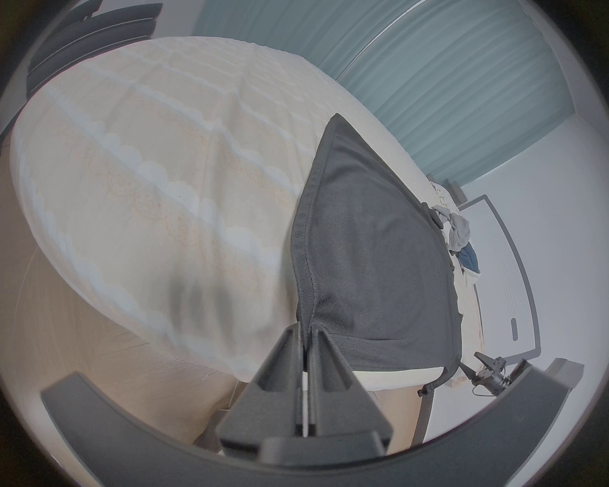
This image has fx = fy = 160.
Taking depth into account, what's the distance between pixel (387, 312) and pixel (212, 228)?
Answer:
20.0 cm
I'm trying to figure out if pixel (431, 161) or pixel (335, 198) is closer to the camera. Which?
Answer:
pixel (335, 198)
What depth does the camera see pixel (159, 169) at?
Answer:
8.6 cm
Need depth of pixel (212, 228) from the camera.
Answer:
9.7 cm
